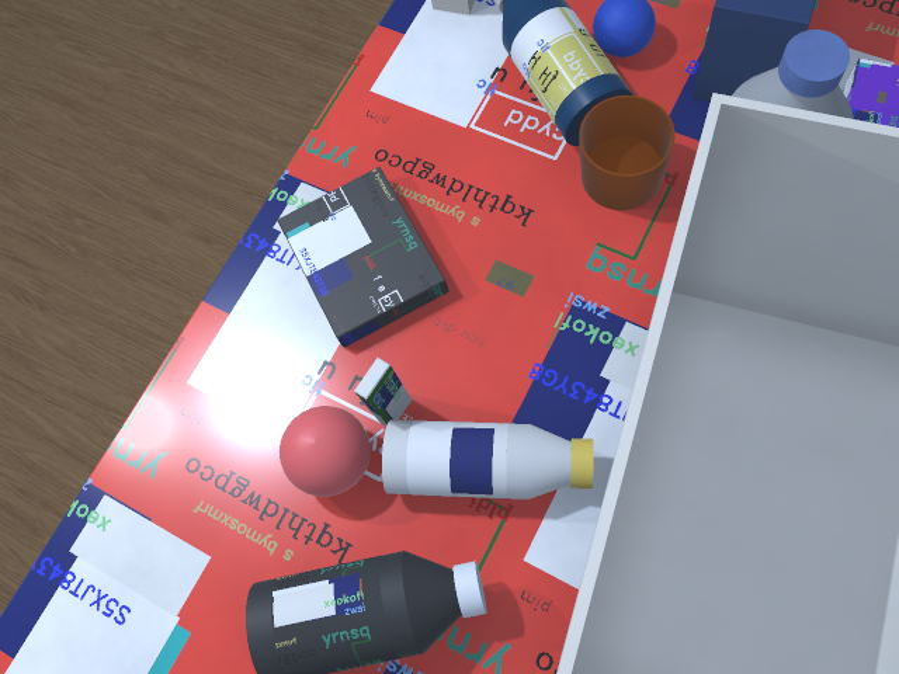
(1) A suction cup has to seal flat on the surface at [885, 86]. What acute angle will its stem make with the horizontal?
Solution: 90°
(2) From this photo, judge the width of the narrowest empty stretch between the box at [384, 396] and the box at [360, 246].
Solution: 0.048 m
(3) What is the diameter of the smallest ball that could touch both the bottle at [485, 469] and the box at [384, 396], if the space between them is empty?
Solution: 0.004 m
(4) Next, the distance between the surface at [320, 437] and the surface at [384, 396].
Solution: 0.045 m
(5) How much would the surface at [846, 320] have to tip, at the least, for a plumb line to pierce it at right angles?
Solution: 90°
